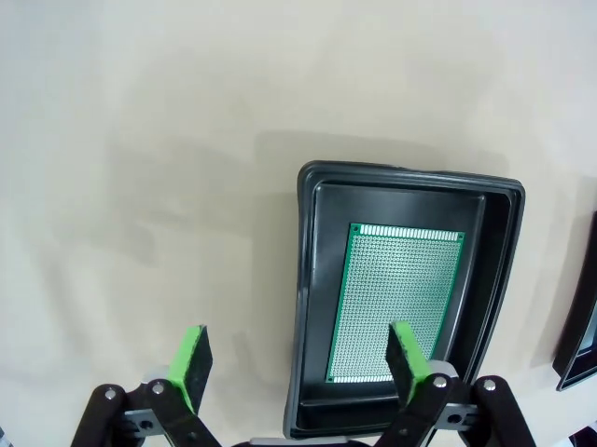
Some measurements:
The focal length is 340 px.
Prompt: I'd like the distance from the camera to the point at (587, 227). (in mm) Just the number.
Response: 218

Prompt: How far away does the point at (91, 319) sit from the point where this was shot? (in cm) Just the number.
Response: 20.2

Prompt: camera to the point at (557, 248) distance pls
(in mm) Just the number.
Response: 219

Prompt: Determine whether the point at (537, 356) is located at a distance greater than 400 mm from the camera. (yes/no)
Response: no

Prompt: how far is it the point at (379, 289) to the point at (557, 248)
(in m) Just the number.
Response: 0.164

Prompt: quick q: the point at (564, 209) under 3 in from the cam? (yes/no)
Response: no

